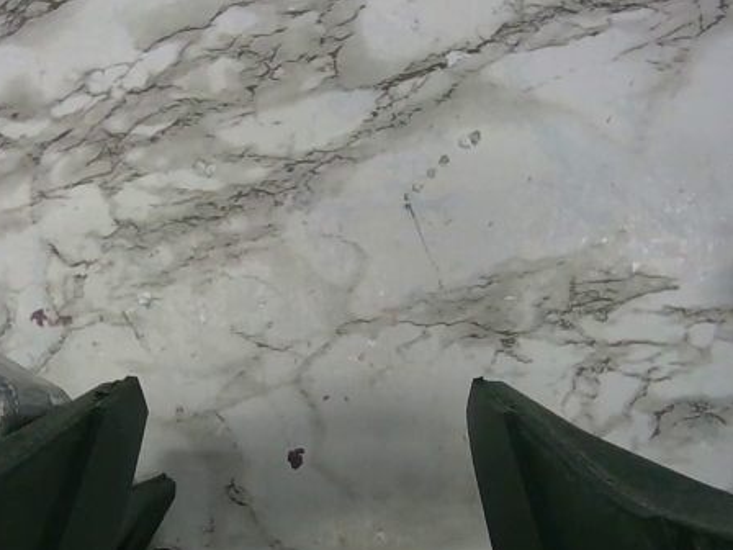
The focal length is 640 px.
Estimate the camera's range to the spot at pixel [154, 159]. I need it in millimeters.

310

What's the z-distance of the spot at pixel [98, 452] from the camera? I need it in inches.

4.7

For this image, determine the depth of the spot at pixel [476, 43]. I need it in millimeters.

283

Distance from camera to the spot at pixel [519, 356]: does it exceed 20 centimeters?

Yes

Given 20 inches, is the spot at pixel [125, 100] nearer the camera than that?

Yes

